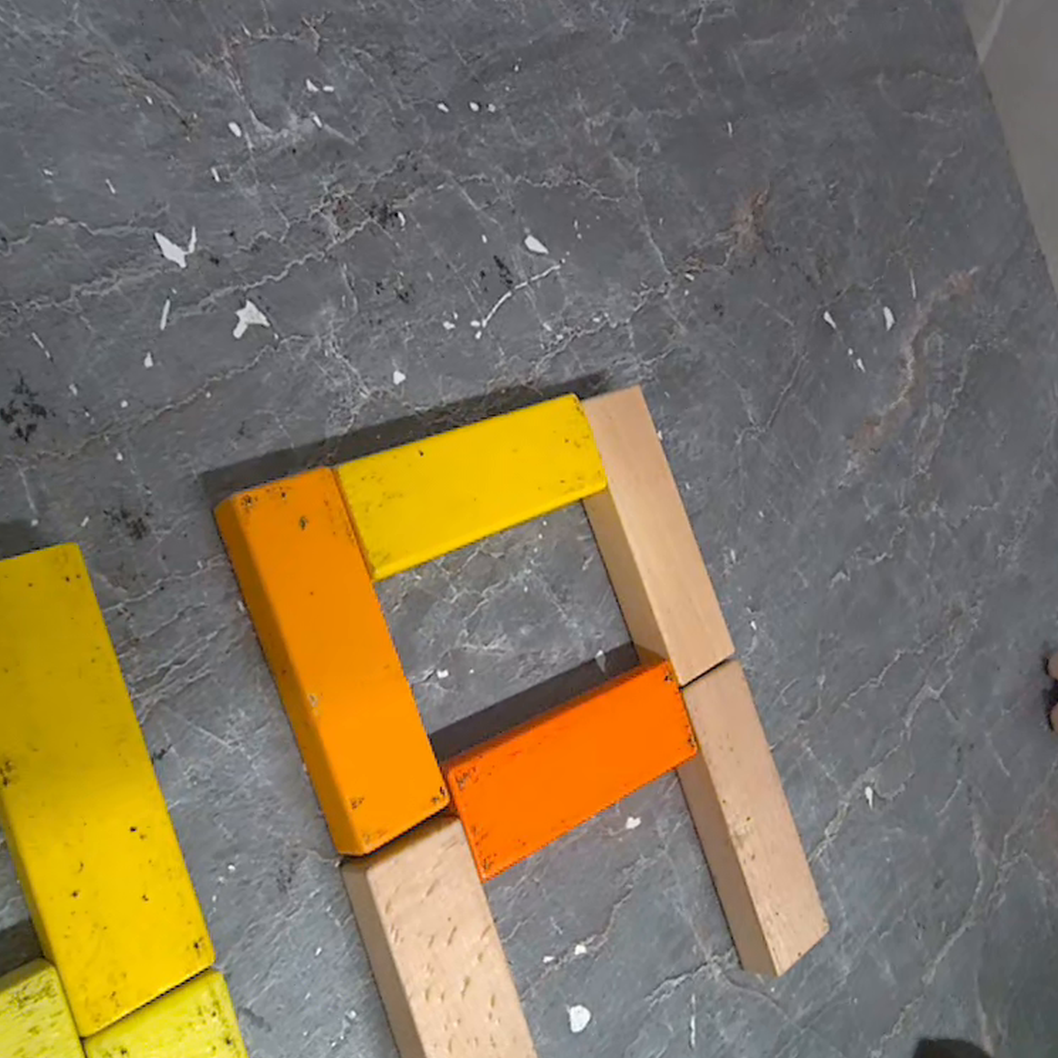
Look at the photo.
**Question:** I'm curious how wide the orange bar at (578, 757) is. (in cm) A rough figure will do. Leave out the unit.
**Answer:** 3

